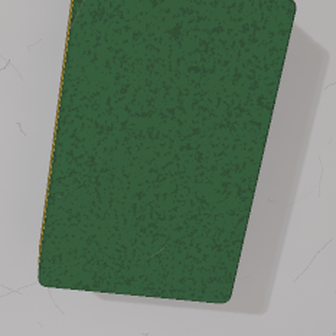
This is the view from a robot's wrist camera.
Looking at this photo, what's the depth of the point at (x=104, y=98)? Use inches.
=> 8.4in.
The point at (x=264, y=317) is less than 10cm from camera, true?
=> No.
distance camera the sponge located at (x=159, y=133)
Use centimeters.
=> 21.9cm.
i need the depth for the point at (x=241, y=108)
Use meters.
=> 0.222m.
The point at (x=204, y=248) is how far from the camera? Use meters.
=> 0.234m.
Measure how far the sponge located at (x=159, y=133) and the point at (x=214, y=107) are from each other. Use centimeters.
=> 2.0cm.
